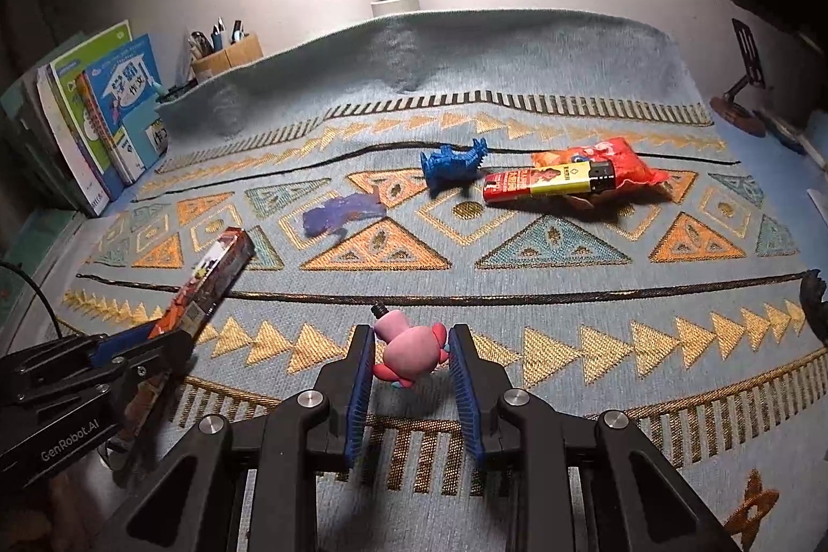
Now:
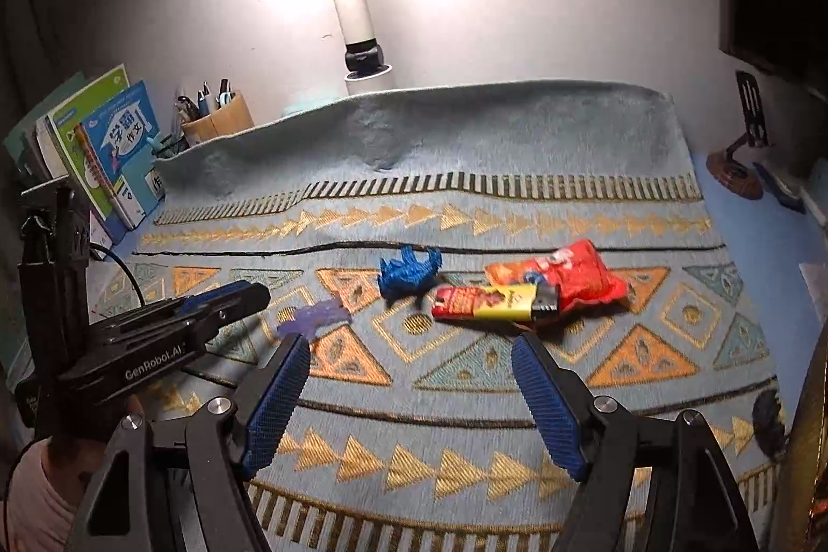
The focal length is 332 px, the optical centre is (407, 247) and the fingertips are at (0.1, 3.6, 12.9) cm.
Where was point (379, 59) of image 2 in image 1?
out of view
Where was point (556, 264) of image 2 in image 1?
[600, 150]
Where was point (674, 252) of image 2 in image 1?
[697, 162]
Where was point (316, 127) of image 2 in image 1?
[336, 54]
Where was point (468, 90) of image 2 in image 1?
[493, 13]
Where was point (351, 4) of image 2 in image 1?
out of view
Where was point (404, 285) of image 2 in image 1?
[449, 173]
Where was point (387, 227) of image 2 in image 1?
[422, 129]
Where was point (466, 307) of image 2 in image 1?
[521, 185]
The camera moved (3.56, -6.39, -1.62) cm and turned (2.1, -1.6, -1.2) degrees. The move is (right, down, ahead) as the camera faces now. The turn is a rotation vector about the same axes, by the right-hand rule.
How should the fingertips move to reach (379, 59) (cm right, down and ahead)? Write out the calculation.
Same point in image 1: out of view, so can't triangulate
Depth ≈ 25.9 cm
Right of the camera ≈ -2.5 cm
Down from the camera ≈ -16.6 cm
Offset = (right, down, depth) - fingertips = (-2.5, -16.6, 25.9) - (0.1, 3.6, 12.9) = (-2.6, -20.2, 13.0) cm
Would closing now pinch that exact spot? no
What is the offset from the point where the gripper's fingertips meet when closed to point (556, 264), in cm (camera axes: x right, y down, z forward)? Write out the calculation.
Same point in image 1: (600, 150)
Lens distortion: too large to triangulate
Depth ≈ 19.7 cm
Right of the camera ≈ 9.5 cm
Down from the camera ≈ 1.1 cm
Offset = (right, down, depth) - fingertips = (9.5, 1.1, 19.7) - (0.1, 3.6, 12.9) = (9.4, -2.5, 6.8) cm
Would closing now pinch that exact spot? no
